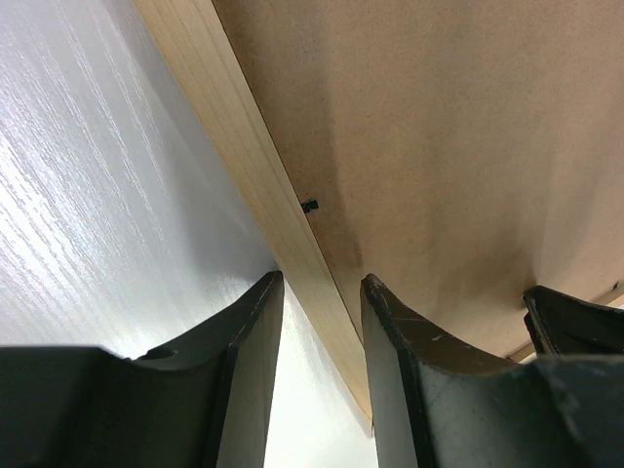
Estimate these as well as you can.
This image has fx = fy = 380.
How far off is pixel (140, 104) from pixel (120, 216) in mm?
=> 33
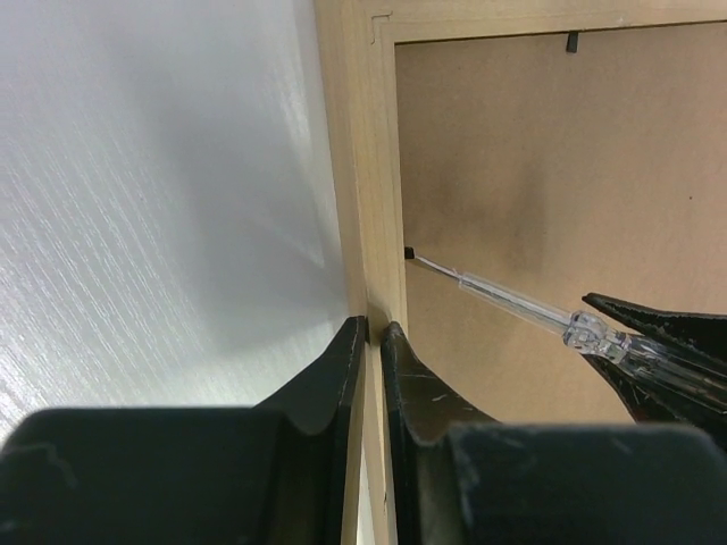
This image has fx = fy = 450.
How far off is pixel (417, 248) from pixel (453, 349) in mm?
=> 54
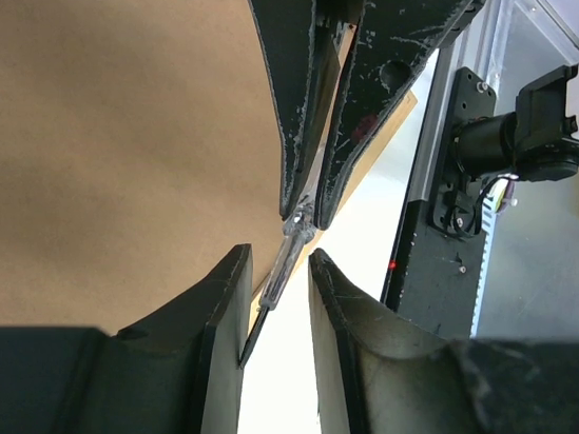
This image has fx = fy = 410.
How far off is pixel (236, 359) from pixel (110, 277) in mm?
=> 190
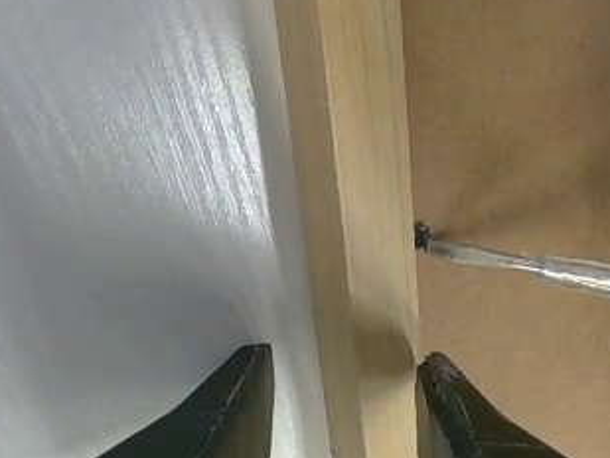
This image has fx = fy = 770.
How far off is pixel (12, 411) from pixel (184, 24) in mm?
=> 68
